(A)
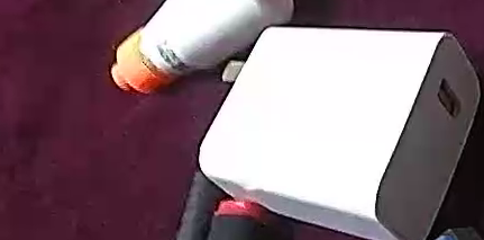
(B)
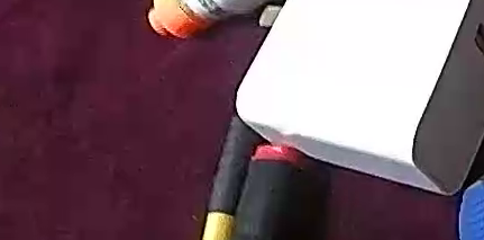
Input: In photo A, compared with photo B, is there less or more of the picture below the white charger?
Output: Less.
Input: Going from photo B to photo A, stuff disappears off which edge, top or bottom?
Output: Bottom.
